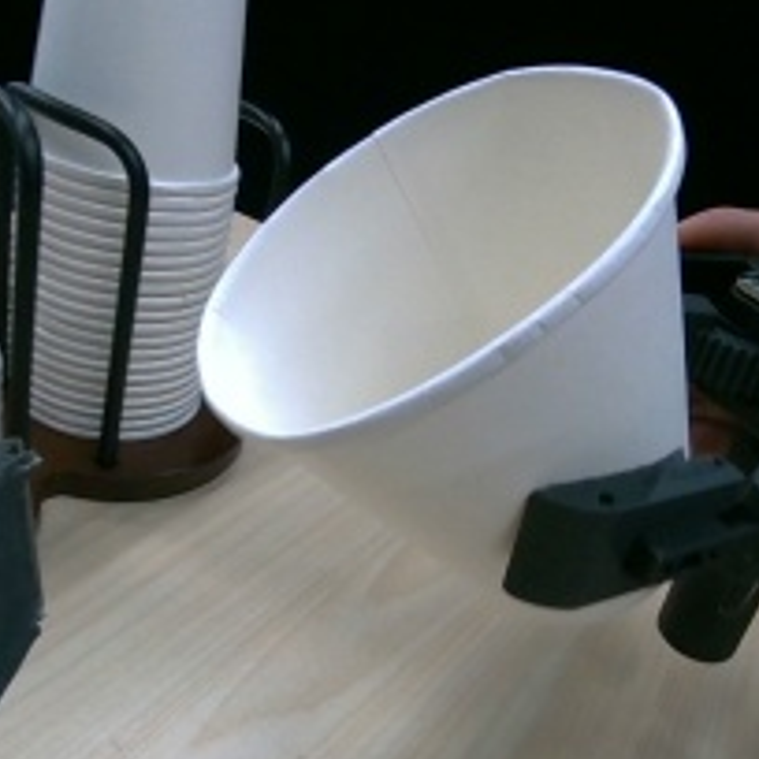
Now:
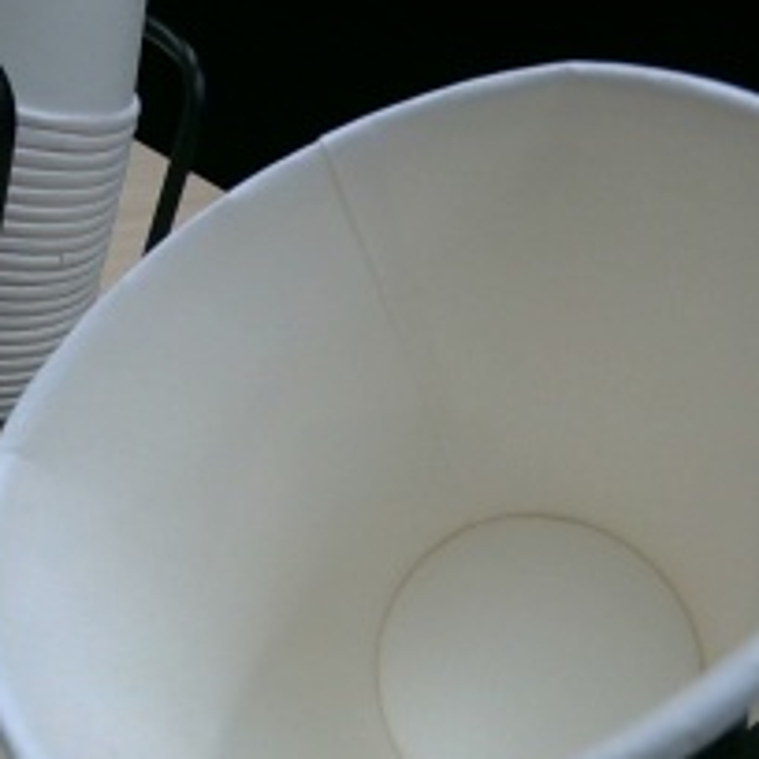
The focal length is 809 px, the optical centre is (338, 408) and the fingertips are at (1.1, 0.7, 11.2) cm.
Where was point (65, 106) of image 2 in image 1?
[183, 176]
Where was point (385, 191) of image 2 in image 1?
[416, 161]
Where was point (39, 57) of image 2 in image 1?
[164, 142]
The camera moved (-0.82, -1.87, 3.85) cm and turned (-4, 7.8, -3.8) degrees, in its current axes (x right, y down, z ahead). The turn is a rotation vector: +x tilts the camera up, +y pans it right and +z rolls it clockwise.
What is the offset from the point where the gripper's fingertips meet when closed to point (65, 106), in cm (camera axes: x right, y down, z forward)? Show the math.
Same point in image 1: (183, 176)
Lens distortion: small, but the parallax is too slight for a reliable depth
Depth by eye ≈ 20.1 cm
Right of the camera = (x - centre x) * depth / focal length = (65 - 338) * 20.1 / 809 = -6.8 cm
Down from the camera = (y - centre y) * depth / focal length = (106 - 408) * 20.1 / 809 = -7.5 cm
Offset = (right, down, depth) - fingertips = (-6.8, -7.5, 20.1) - (1.1, 0.7, 11.2) = (-7.9, -8.2, 8.9) cm
Would the fingertips close on that exact spot? no
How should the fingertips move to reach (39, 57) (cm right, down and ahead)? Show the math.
Same point in image 1: (164, 142)
Lens distortion: small, but the parallax is too slight for a reliable depth
Depth by eye ≈ 19.2 cm
Right of the camera = (x - centre x) * depth / focal length = (39 - 338) * 19.2 / 809 = -7.1 cm
Down from the camera = (y - centre y) * depth / focal length = (57 - 408) * 19.2 / 809 = -8.3 cm
Offset = (right, down, depth) - fingertips = (-7.1, -8.3, 19.2) - (1.1, 0.7, 11.2) = (-8.2, -9.0, 8.0) cm
Would the fingertips close on that exact spot? no
